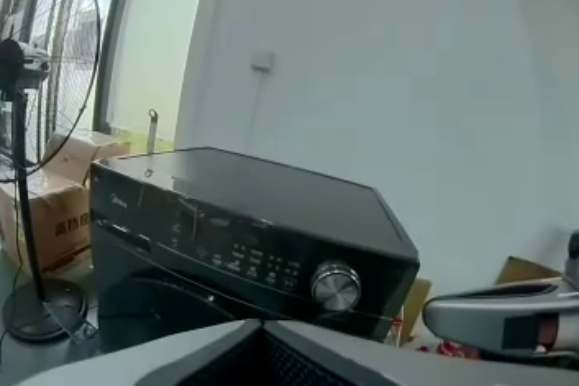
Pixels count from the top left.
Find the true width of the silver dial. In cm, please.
6.5 centimetres

